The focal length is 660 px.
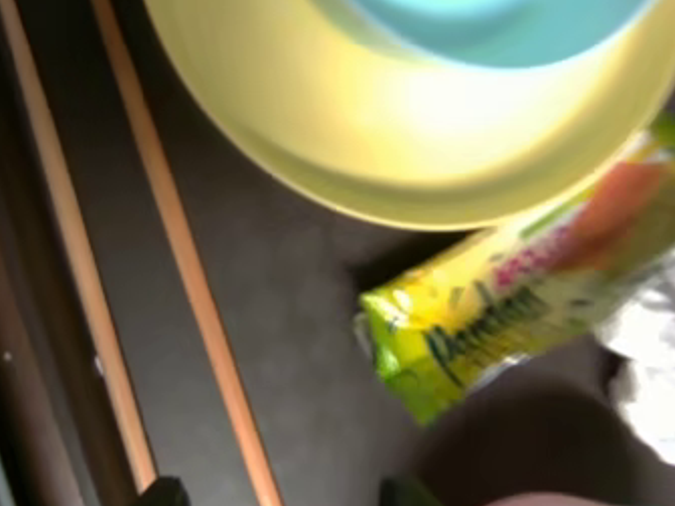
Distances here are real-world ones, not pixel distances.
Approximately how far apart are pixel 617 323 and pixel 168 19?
6.59 inches

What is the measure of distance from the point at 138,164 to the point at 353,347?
91 mm

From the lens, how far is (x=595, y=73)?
232mm

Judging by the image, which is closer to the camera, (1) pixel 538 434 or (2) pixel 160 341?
(2) pixel 160 341

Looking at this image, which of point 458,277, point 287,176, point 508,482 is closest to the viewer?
point 287,176

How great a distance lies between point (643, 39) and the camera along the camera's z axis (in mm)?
231

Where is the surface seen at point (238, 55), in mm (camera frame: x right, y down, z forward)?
(-30, -59, 196)

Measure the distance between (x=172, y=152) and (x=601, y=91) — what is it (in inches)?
5.70

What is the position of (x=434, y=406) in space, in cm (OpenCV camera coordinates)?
(2.9, 4.6, 19.9)

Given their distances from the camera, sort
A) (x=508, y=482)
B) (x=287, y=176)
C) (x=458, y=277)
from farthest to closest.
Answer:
(x=508, y=482) → (x=458, y=277) → (x=287, y=176)

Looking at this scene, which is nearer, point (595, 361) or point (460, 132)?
point (460, 132)

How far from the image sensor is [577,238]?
0.23 m

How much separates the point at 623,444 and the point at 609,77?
13.2cm

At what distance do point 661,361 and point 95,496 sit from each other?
187 mm

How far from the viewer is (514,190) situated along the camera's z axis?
221 mm

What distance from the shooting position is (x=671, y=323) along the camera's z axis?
22.3 centimetres

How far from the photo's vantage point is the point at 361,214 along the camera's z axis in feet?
0.64

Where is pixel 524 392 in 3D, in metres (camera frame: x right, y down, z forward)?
(0.066, 0.050, 0.238)

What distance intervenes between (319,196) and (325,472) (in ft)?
0.31

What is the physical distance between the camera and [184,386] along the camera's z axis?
20.4cm

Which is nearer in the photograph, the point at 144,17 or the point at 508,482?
the point at 144,17

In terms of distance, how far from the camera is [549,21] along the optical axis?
0.20 m

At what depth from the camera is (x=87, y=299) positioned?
19.5 cm
